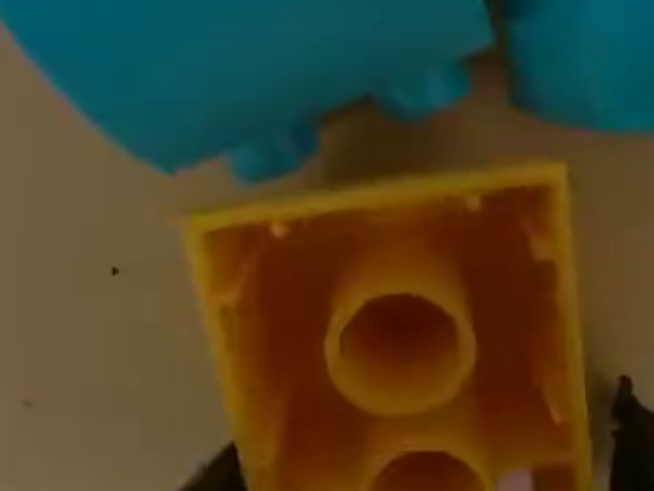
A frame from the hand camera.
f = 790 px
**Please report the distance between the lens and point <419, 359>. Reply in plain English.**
Seen from the camera, point <419, 359> lies at a depth of 7.4 cm.

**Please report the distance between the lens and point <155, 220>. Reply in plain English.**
Seen from the camera, point <155, 220> lies at a depth of 9.2 cm.

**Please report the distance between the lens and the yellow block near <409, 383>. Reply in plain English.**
Seen from the camera, the yellow block near <409, 383> lies at a depth of 7.2 cm.

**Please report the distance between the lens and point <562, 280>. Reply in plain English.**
Seen from the camera, point <562, 280> lies at a depth of 6.8 cm.

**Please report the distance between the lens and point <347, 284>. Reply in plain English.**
Seen from the camera, point <347, 284> lies at a depth of 7.1 cm.

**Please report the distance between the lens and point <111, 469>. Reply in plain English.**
Seen from the camera, point <111, 469> lies at a depth of 10.5 cm.

